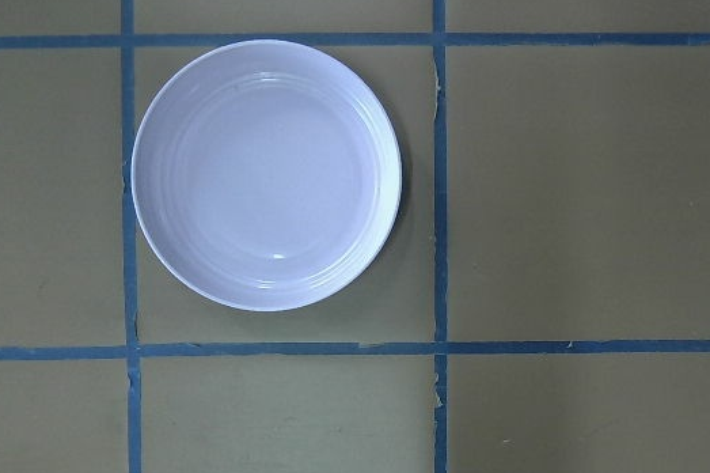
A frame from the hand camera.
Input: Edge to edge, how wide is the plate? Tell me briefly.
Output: Just about 8.0 inches.
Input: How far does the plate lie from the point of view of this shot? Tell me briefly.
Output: 19.4 inches from the camera.
